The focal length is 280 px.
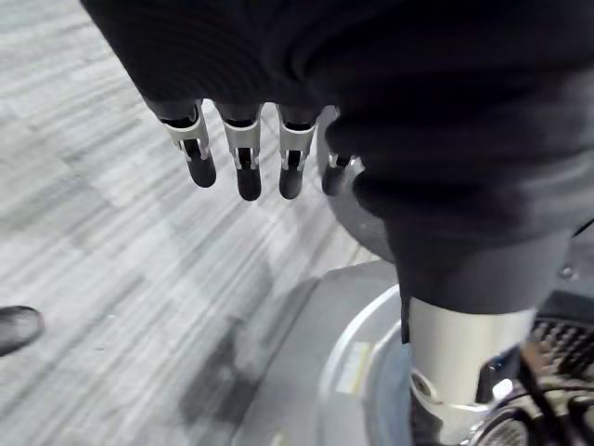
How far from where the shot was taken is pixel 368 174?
0.232 ft

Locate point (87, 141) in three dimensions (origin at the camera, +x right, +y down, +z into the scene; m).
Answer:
(-0.394, -0.164, 0.511)

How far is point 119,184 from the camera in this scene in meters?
0.518

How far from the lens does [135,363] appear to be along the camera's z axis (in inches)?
18.30

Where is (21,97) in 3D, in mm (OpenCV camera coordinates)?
(-489, -233, 478)

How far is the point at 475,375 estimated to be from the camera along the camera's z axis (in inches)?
3.55

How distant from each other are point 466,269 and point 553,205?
0.073 feet

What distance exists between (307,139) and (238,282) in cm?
50.0

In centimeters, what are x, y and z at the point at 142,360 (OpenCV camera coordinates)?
(-27.1, 21.5, 47.0)

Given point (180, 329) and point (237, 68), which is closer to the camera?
point (237, 68)

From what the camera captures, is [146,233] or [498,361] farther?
[146,233]

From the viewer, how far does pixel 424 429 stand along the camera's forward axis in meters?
0.128

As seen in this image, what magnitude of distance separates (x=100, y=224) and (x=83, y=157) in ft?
0.417

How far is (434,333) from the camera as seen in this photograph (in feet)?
0.286

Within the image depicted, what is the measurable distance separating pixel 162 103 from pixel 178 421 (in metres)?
0.555

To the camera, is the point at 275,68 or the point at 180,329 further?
the point at 180,329

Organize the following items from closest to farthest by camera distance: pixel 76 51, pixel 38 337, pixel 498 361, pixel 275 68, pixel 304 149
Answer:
pixel 275 68 < pixel 498 361 < pixel 304 149 < pixel 38 337 < pixel 76 51

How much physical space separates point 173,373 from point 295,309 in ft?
0.881

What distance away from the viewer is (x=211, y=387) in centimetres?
51.3

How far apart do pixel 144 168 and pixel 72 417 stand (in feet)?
1.380

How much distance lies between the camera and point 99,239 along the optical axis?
1.584 feet

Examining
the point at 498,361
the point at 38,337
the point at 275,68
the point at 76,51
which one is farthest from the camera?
the point at 76,51

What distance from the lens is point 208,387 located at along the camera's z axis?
511mm
